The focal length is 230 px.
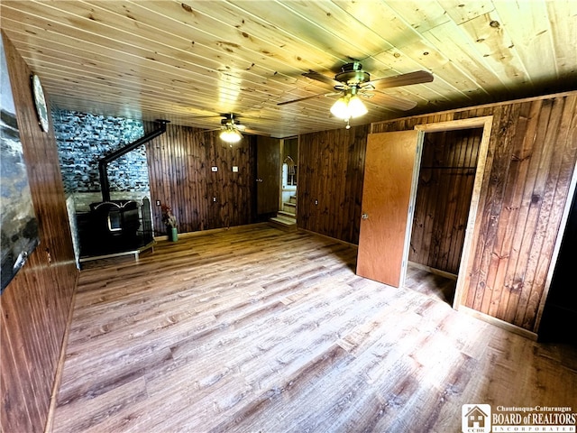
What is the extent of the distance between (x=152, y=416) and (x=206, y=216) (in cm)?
459

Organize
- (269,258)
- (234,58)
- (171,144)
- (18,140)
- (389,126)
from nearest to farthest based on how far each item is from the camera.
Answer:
(18,140), (234,58), (389,126), (269,258), (171,144)

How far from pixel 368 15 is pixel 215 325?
2.76 meters

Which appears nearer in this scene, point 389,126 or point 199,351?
point 199,351

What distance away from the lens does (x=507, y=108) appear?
2.21m

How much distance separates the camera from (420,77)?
1491 mm

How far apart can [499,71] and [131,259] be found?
5.37 metres

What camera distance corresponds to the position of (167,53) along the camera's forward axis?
181 centimetres

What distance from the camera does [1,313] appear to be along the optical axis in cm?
99

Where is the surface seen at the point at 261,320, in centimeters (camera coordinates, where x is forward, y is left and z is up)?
(239, 28, -110)

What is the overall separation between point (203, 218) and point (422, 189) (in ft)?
15.6

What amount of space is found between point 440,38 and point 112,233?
476 cm

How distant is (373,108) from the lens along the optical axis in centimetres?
334

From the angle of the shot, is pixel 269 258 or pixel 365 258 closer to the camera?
pixel 365 258

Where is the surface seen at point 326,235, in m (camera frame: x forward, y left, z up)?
(5.44, -0.92, -0.46)

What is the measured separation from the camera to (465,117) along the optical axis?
7.95ft

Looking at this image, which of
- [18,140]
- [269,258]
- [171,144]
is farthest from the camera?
[171,144]

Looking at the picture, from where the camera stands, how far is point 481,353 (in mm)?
2043

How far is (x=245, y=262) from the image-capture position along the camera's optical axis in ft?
12.8

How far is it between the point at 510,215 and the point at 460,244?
1249 mm

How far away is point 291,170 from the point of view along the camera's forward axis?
9.23 meters

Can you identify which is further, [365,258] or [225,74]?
[365,258]

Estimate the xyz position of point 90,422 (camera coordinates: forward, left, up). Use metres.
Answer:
(1.40, 1.22, -1.27)
